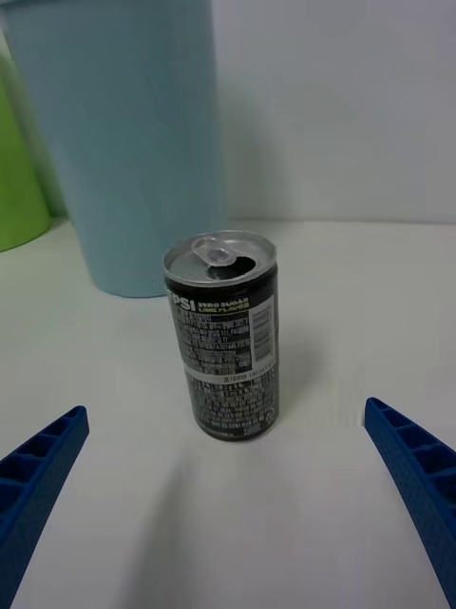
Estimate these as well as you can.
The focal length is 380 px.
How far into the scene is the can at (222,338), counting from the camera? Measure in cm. 16.1
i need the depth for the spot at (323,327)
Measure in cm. 28.4
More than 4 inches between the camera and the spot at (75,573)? yes
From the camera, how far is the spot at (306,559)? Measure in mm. 155
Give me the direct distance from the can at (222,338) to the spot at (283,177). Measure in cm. 33.2
